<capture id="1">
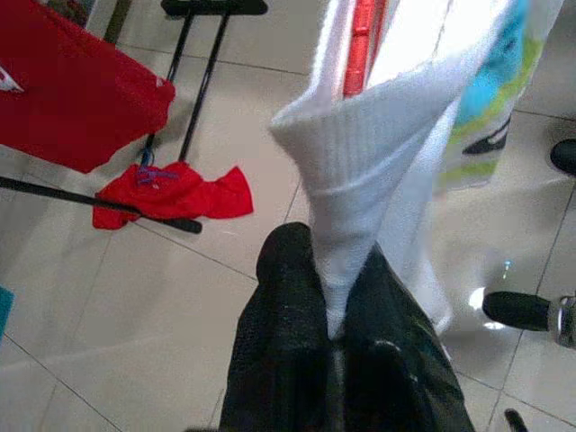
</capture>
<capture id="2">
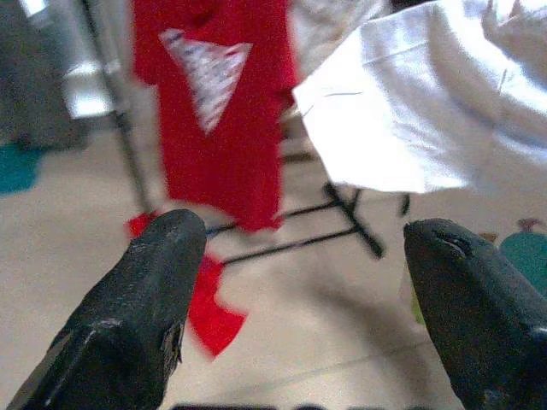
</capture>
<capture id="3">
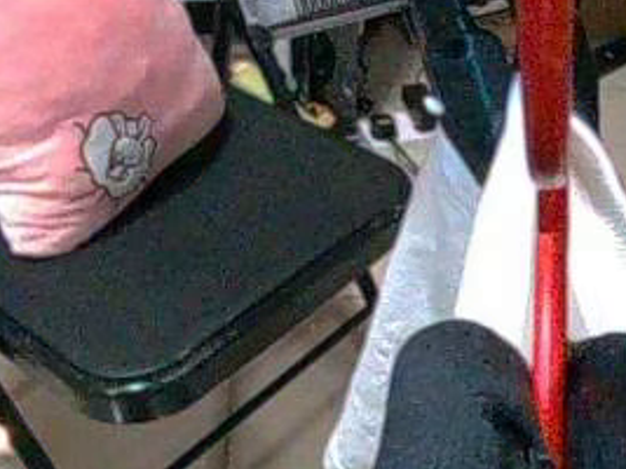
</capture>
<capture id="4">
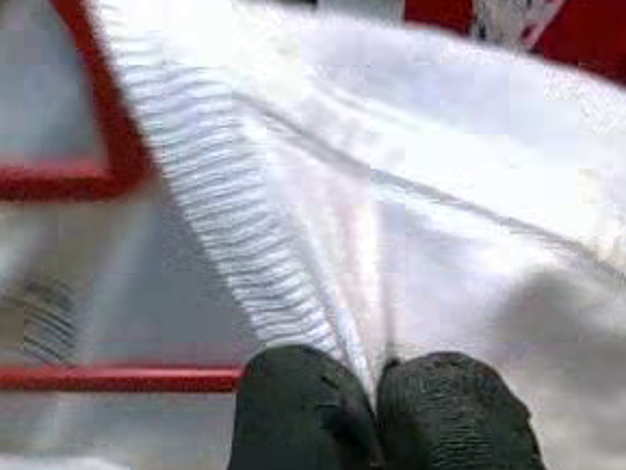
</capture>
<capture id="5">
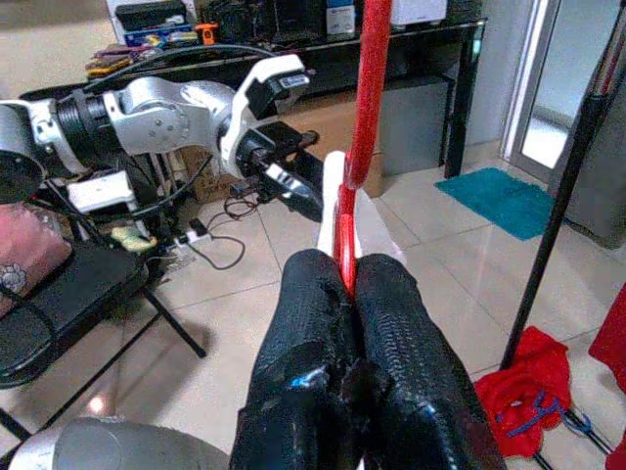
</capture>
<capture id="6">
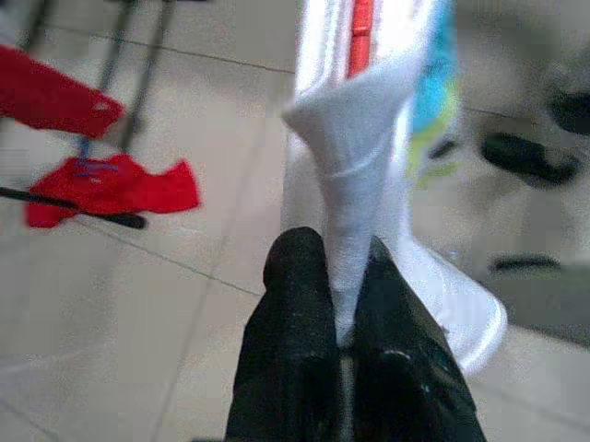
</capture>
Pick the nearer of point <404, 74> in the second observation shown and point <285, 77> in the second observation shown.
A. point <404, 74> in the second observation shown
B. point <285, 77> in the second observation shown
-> A. point <404, 74> in the second observation shown
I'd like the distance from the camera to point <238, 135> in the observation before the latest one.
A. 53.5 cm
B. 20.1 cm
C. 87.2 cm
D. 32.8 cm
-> D. 32.8 cm
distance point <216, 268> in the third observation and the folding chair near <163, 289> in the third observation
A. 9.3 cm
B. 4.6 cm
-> B. 4.6 cm
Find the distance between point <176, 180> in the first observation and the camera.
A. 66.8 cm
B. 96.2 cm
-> B. 96.2 cm
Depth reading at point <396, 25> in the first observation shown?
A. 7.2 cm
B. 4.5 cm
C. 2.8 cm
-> A. 7.2 cm
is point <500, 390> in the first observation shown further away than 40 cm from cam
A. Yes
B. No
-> A. Yes
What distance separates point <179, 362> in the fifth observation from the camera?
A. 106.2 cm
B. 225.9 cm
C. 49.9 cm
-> A. 106.2 cm
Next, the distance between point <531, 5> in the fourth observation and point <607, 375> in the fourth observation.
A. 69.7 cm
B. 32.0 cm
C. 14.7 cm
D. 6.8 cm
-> A. 69.7 cm
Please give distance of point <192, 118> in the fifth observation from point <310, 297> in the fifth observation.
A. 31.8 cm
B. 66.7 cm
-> A. 31.8 cm
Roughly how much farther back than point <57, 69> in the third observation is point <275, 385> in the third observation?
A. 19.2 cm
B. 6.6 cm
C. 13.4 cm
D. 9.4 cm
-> A. 19.2 cm
